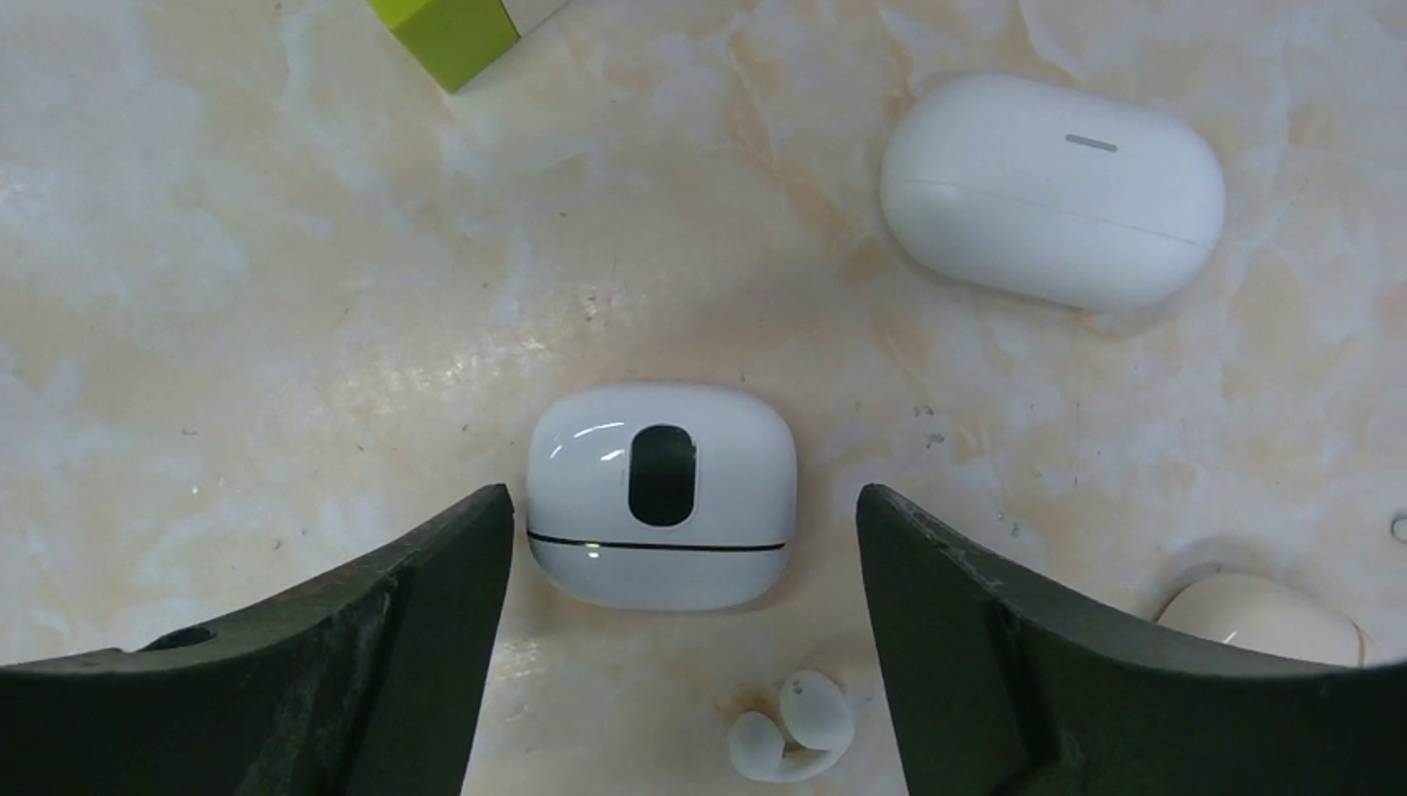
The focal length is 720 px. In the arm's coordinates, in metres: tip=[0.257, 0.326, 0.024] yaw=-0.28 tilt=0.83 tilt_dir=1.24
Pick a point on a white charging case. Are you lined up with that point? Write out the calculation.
White charging case: pixel (661, 493)
Spot straight below the gripper: (684, 501)
Error right in the image ≈ -0.005 m
Error up in the image ≈ 0.004 m
Image right, in the arm's axes = (cos(yaw), sin(yaw)) = (cos(-0.28), sin(-0.28)) = (0.961, -0.276)
Image up, in the arm's axes = (-sin(yaw), cos(yaw)) = (0.276, 0.961)
Move = error right × image right + error up × image up = -0.005 × (0.961, -0.276) + 0.004 × (0.276, 0.961) = (-0.004, 0.005) m
New position = tip + move = (0.257, 0.326) + (-0.004, 0.005) = (0.253, 0.331) m
Distance to move = √((-0.004)² + 0.005²) = 0.006 m
Lined up (within 0.02 m)? 0.006 < 0.02, so yes
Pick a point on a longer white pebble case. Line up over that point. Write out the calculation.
Longer white pebble case: pixel (1054, 188)
Spot straight below the gripper: (684, 501)
Error right in the image ≈ 0.068 m
Error up in the image ≈ 0.061 m
Image right, in the arm's axes = (cos(yaw), sin(yaw)) = (cos(-0.28), sin(-0.28)) = (0.961, -0.276)
Image up, in the arm's axes = (-sin(yaw), cos(yaw)) = (0.276, 0.961)
Move = error right × image right + error up × image up = 0.068 × (0.961, -0.276) + 0.061 × (0.276, 0.961) = (0.082, 0.040) m
New position = tip + move = (0.257, 0.326) + (0.082, 0.040) = (0.339, 0.366) m
Distance to move = √(0.082² + 0.040²) = 0.091 m
Lined up to begin with (within 0.02 m)? 0.091 ≥ 0.02, so no
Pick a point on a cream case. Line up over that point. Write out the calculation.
Cream case: pixel (1263, 622)
Spot straight below the gripper: (684, 501)
Error right in the image ≈ 0.118 m
Error up in the image ≈ -0.024 m
Image right, in the arm's axes = (cos(yaw), sin(yaw)) = (cos(-0.28), sin(-0.28)) = (0.961, -0.276)
Image up, in the arm's axes = (-sin(yaw), cos(yaw)) = (0.276, 0.961)
Move = error right × image right + error up × image up = 0.118 × (0.961, -0.276) + (-0.024) × (0.276, 0.961) = (0.107, -0.056) m
New position = tip + move = (0.257, 0.326) + (0.107, -0.056) = (0.364, 0.270) m
Distance to move = √(0.107² + (-0.056)²) = 0.121 m
Lined up to begin with (within 0.02 m)? 0.121 ≥ 0.02, so no
